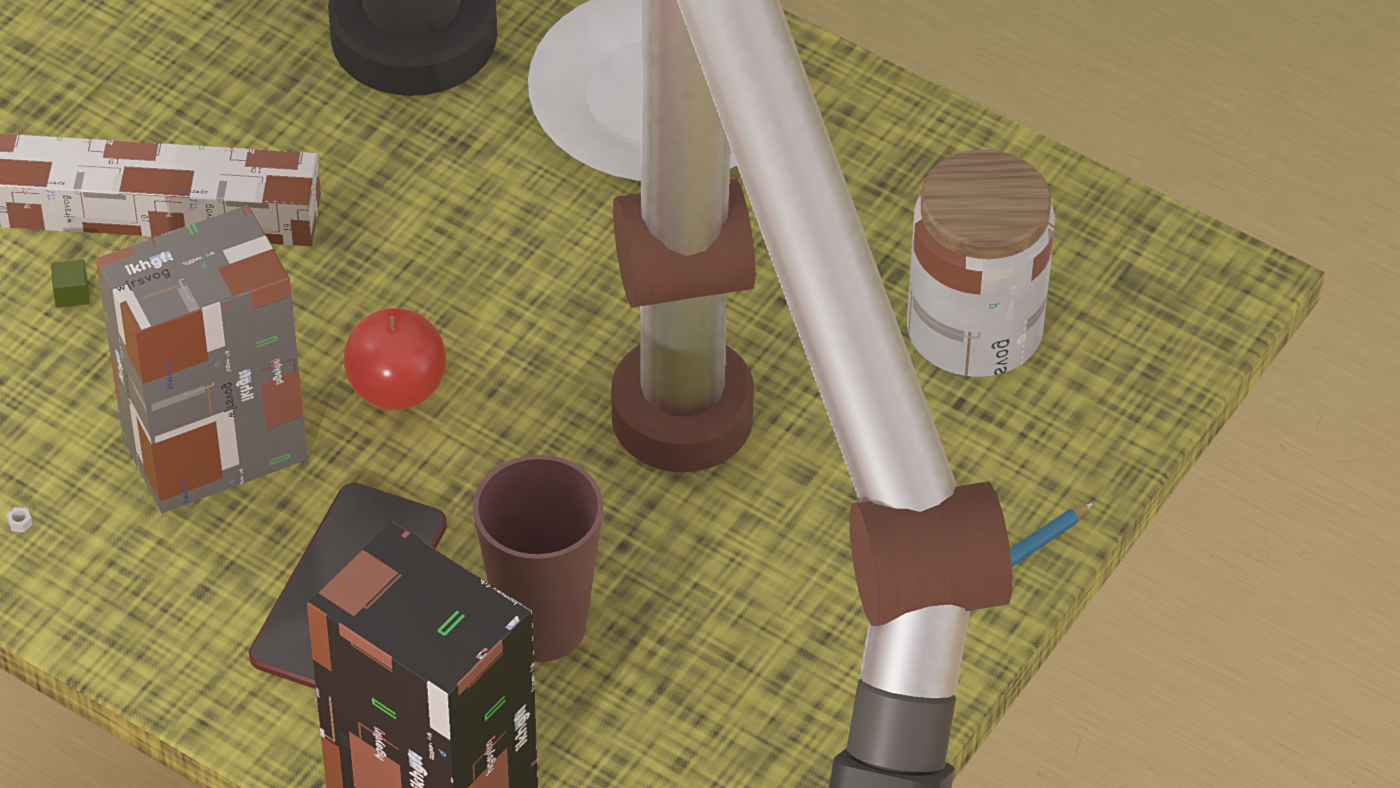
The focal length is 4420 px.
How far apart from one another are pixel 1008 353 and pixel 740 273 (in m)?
0.227

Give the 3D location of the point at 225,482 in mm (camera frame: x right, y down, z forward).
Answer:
(-282, 53, 2627)

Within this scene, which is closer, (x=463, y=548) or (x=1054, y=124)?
(x=463, y=548)

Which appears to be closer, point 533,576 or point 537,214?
point 533,576

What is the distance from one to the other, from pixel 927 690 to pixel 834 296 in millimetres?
207

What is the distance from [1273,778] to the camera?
10.662 ft

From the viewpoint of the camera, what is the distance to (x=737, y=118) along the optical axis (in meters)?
2.282

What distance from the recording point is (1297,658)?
3.318 m

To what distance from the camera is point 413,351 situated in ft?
8.643

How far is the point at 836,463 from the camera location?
2650 millimetres

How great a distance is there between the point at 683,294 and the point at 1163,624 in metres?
0.914

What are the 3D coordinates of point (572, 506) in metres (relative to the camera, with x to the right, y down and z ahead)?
(-0.073, 0.064, 2.524)

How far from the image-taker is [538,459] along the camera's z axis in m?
2.506

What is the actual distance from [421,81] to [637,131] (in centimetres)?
14.2

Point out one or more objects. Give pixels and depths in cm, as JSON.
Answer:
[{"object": "cup", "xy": [542, 544], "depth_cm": 255.6}, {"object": "jar", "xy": [980, 263], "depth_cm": 260.8}]

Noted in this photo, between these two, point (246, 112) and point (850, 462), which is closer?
point (850, 462)

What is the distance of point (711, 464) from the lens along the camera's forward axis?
2640mm

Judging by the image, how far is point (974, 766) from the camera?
325.4cm
